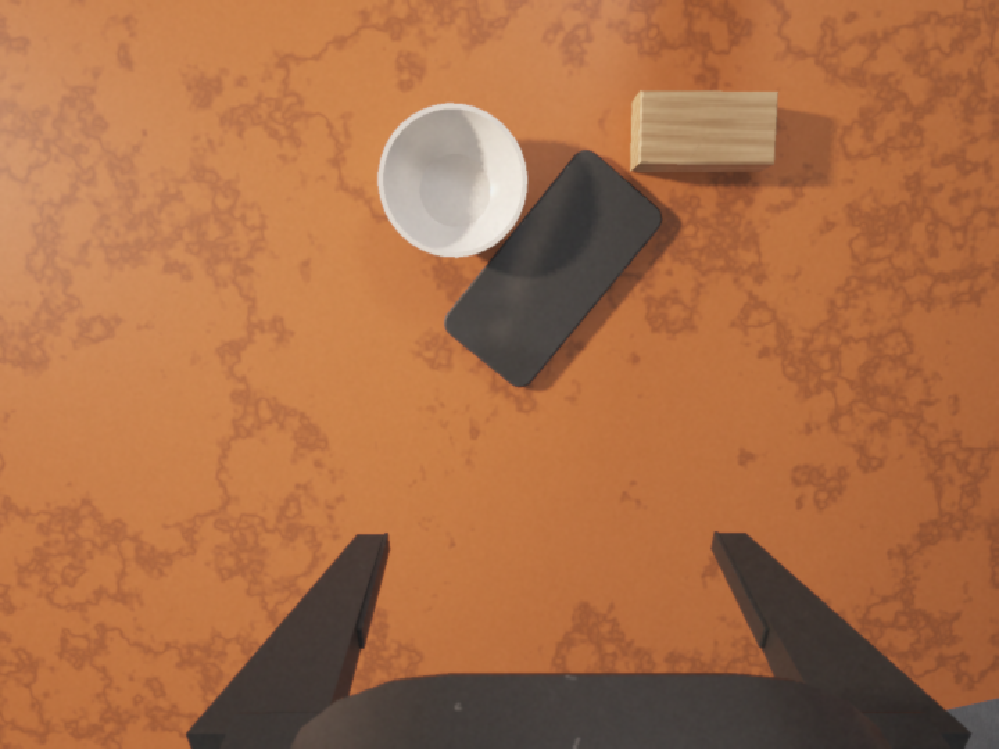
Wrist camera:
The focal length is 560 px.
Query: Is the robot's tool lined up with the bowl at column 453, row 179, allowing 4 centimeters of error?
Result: no
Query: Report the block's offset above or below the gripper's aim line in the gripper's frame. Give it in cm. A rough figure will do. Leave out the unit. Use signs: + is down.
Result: -8
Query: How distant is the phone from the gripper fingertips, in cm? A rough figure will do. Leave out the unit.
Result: 28
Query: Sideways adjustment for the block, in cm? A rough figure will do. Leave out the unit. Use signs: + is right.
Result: 12
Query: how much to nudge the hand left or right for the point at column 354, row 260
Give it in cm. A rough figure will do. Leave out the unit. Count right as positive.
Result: -11
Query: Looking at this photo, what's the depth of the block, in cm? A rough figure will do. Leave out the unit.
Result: 36
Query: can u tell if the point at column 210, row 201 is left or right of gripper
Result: left
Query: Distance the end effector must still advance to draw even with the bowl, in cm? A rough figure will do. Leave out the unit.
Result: 30
